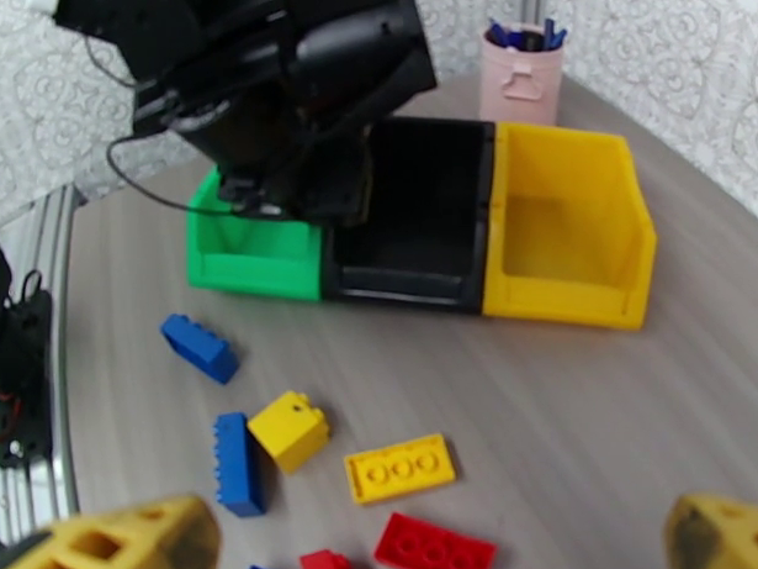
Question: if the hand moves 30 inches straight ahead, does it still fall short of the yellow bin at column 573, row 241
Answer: No.

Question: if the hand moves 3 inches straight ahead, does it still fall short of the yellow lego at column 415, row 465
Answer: Yes.

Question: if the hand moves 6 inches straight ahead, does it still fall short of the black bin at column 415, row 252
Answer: Yes.

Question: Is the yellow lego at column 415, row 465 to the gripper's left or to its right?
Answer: I'd say left.

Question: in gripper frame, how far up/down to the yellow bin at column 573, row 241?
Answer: The up/down move of the end effector in its own frame that lines it up with the yellow bin at column 573, row 241 is 96 millimetres down.

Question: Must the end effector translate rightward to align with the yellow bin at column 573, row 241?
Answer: Yes.

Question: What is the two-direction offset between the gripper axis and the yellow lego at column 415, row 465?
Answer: Move 23 millimetres to the left and 162 millimetres down.

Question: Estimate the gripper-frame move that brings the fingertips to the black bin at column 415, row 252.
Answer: The fingertips will meet the black bin at column 415, row 252 after a gripper-frame move of 30 millimetres to the left, 101 millimetres down and 353 millimetres forward.

